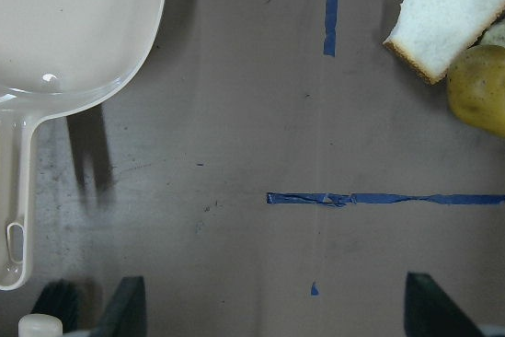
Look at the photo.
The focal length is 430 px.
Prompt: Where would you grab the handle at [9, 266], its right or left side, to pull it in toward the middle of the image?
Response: right

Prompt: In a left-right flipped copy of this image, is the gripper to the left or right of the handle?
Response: left

